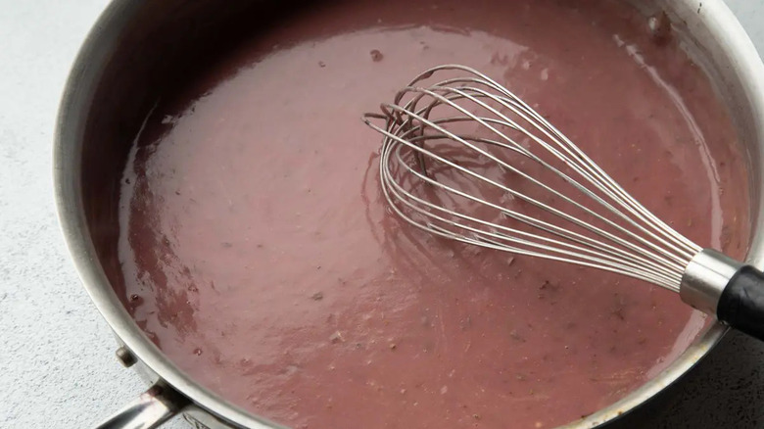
Give me the range from the camera to pixel (581, 111). [centimeters] Leave out the unit.
Answer:
57.1
depth check: the whisk metal ferrule seen at (707, 279) beyond the whisk wire loop seen at (494, 147)?
Answer:
no
Depth estimate for pixel (179, 156), please. [centimeters] Leave out the unit.
Answer:
57.9
Work out how far pixel (172, 64) is from the camera's viewpoint. [centimeters] Leave out the unit.
Answer:
60.2
How far apart are the whisk metal ferrule seen at (707, 279) and the whisk wire loop seen at (494, 147) in real space, point to point, in centimeters? Leave out the unit.
Answer:
15.2
Can you tell how far pixel (161, 39) is from the camera, in centimeters? Leave out the unit.
Answer:
58.6
